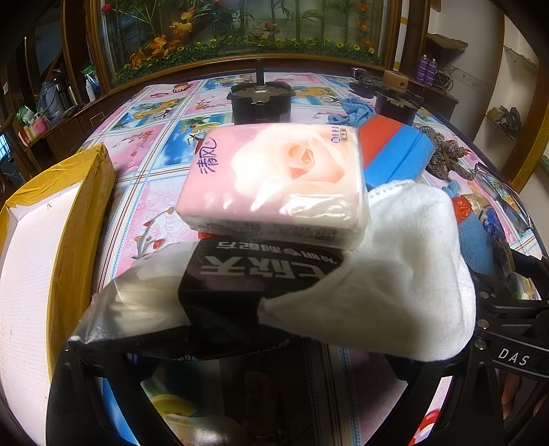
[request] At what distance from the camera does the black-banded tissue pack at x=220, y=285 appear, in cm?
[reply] 5.4cm.
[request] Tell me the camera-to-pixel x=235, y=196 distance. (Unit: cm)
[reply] 7.9cm.
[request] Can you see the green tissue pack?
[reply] No.
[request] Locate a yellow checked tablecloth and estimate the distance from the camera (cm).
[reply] Not found.
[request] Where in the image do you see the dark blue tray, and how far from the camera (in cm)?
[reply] Not visible.
